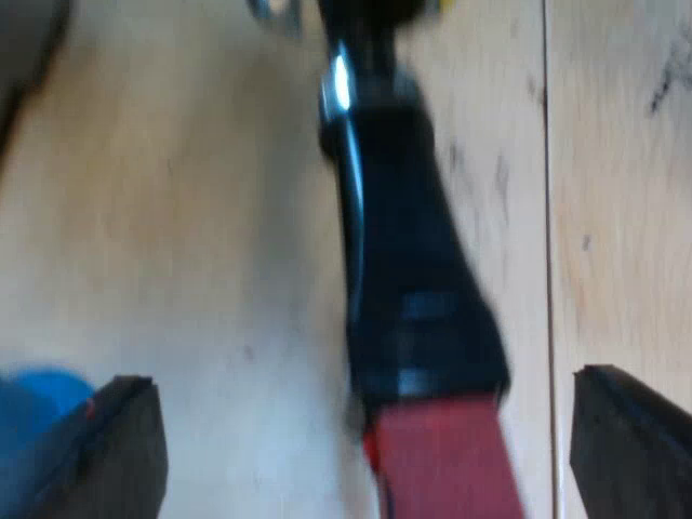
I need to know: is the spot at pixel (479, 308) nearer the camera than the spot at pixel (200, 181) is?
yes
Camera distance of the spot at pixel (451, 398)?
Relative to the camera, the spot at pixel (451, 398) sits at a depth of 11.5 cm.
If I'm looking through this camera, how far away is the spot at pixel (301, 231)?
The depth of the spot at pixel (301, 231) is 29.5 cm.
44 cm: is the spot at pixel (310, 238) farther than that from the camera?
no
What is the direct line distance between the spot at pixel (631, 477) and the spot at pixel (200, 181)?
The straight-line distance between the spot at pixel (631, 477) and the spot at pixel (200, 181) is 24.7 cm.
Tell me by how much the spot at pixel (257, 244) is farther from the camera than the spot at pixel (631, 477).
The depth of the spot at pixel (257, 244) exceeds that of the spot at pixel (631, 477) by 19.3 cm.
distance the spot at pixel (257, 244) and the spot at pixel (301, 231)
Taking depth into account, the spot at pixel (257, 244) and the spot at pixel (301, 231) are 2.0 cm apart.
